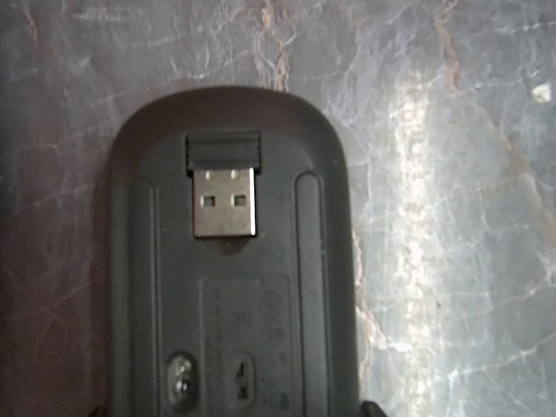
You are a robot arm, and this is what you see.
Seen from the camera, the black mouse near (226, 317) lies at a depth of 7 centimeters.
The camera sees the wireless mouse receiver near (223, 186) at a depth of 8 centimeters.
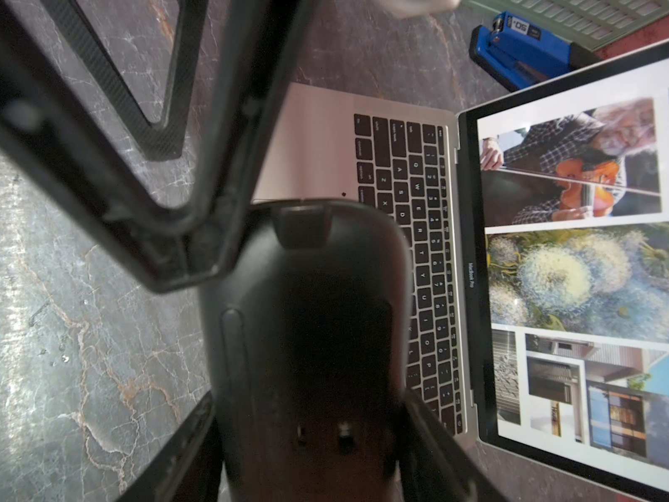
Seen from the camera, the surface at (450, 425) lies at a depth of 28 centimeters.
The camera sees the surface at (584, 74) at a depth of 24 centimeters.
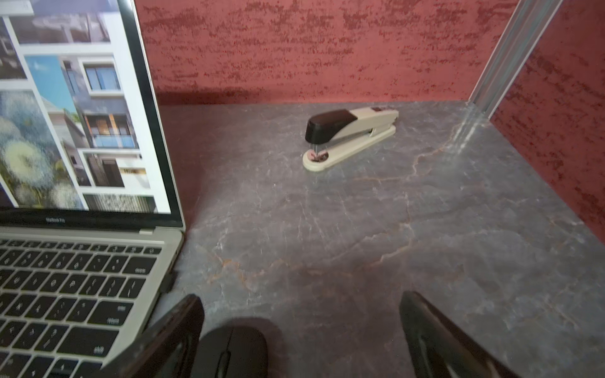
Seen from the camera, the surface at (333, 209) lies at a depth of 24 centimeters.
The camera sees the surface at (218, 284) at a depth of 19 centimeters.
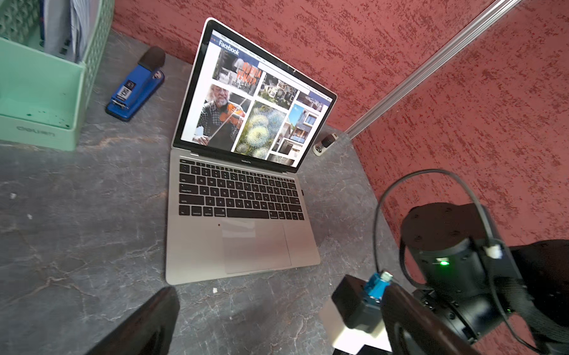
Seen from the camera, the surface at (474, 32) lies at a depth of 67 centimeters.
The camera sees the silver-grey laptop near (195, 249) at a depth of 32 centimeters.
